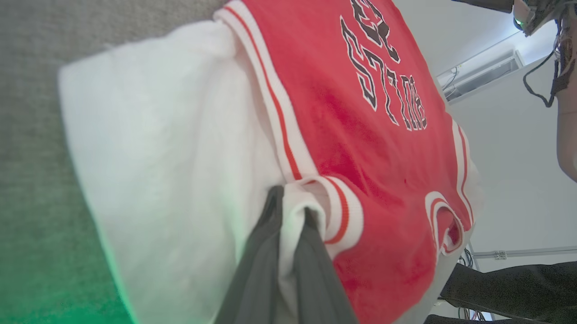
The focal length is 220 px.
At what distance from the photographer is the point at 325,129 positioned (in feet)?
0.353

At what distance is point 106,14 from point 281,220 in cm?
8.3

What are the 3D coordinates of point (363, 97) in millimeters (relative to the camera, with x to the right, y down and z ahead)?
(50, -38, 145)

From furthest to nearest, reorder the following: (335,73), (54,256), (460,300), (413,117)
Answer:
1. (460,300)
2. (413,117)
3. (335,73)
4. (54,256)

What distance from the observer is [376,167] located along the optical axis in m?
0.129

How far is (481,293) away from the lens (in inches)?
26.47

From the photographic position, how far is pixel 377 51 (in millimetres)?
193

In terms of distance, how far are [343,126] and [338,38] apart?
0.071m

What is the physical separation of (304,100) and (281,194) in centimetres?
4.6

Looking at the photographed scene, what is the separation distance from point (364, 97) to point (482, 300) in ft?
2.964

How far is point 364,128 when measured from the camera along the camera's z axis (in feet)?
0.419

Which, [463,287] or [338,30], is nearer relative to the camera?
[338,30]

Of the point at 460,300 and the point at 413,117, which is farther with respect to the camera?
the point at 460,300

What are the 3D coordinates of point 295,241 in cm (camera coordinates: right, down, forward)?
(0.3, 2.7, 6.8)

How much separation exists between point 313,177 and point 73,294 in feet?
0.260

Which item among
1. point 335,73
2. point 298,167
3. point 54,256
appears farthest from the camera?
point 335,73

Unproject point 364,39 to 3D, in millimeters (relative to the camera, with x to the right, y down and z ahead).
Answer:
(64, -95, 179)

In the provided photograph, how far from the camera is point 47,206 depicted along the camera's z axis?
0.153 ft

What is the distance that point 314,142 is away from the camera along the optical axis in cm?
10.2

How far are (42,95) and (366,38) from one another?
200 mm

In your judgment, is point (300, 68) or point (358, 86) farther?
point (358, 86)

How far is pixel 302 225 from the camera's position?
71mm

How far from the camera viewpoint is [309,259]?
0.205 ft
